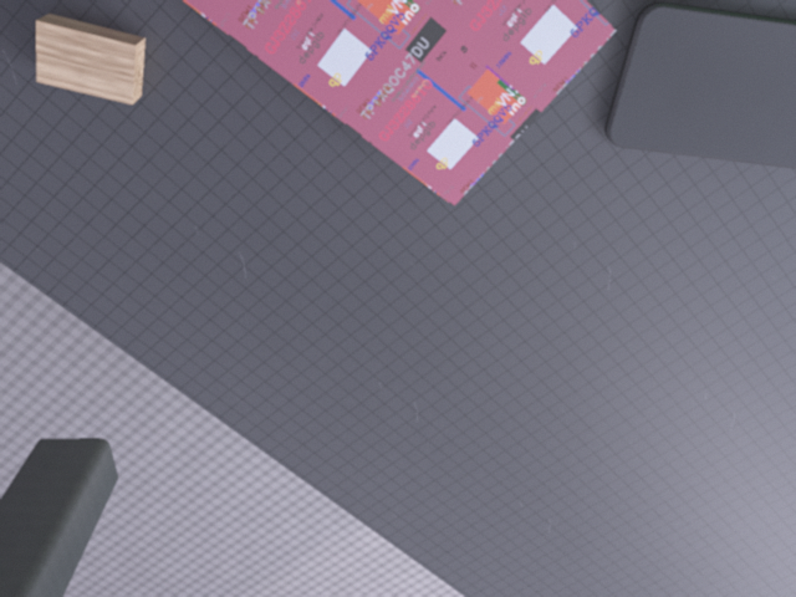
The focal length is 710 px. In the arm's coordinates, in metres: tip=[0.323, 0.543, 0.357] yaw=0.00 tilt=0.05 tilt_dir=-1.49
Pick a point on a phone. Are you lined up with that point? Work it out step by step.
Phone: pixel (708, 86)
Spot straight below the gripper: (411, 9)
Error right in the image ≈ 0.163 m
Error up in the image ≈ -0.044 m
Image right, in the arm's axes = (cos(yaw), sin(yaw)) = (cos(0.00), sin(0.00)) = (1.000, 0.000)
Image up, in the arm's axes = (-sin(yaw), cos(yaw)) = (0.000, 1.000)
Move = error right × image right + error up × image up = 0.163 × (1.000, 0.000) + (-0.044) × (0.000, 1.000) = (0.163, -0.044) m
New position = tip + move = (0.323, 0.543) + (0.163, -0.044) = (0.486, 0.499) m
Distance to move = √(0.163² + (-0.044)²) = 0.169 m
Lined up (within 0.02 m)? 0.169 ≥ 0.02, so no
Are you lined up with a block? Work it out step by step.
Block: pixel (88, 59)
Spot straight below the gripper: (411, 9)
Error right in the image ≈ -0.165 m
Error up in the image ≈ -0.028 m
Image right, in the arm's axes = (cos(yaw), sin(yaw)) = (cos(0.00), sin(0.00)) = (1.000, 0.000)
Image up, in the arm's axes = (-sin(yaw), cos(yaw)) = (0.000, 1.000)
Move = error right × image right + error up × image up = -0.165 × (1.000, 0.000) + (-0.028) × (0.000, 1.000) = (-0.165, -0.028) m
New position = tip + move = (0.323, 0.543) + (-0.165, -0.028) = (0.158, 0.515) m
Distance to move = √((-0.165)² + (-0.028)²) = 0.167 m
Lined up (within 0.02 m)? 0.167 ≥ 0.02, so no
